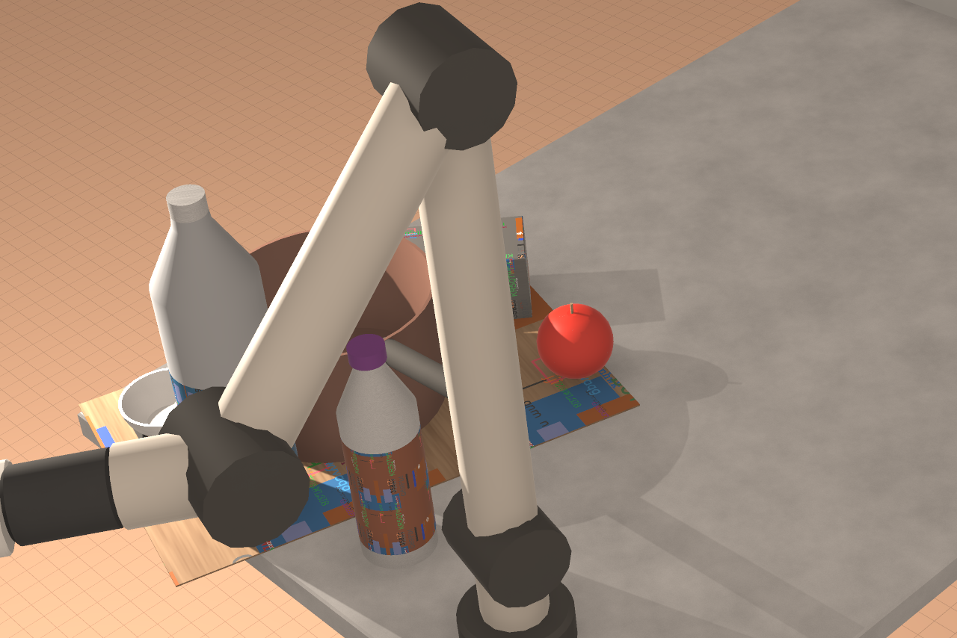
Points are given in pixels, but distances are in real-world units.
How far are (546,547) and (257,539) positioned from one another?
32.5cm

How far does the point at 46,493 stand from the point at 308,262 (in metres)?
0.209

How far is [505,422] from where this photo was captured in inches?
57.58

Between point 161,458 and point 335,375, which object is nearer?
point 161,458

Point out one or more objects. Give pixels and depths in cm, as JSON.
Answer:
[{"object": "bottle", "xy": [385, 460], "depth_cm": 163.4}]

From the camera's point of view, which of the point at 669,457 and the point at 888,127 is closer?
the point at 669,457

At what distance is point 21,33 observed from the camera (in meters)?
4.246

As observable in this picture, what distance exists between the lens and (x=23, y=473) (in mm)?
1262

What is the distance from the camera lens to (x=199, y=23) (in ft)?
13.771

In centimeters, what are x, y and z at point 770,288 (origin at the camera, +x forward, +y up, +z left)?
(195.6, 2.8, -27.3)

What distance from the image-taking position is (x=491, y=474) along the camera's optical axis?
148.7cm

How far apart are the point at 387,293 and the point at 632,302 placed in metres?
0.230

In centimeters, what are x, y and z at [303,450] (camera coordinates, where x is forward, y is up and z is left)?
(181.2, -11.4, 15.2)

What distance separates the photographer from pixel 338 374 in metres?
1.758

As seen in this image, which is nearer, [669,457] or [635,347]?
[669,457]

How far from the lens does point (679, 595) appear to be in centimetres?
164.1

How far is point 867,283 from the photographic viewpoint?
1946mm

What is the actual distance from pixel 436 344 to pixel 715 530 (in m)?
0.303
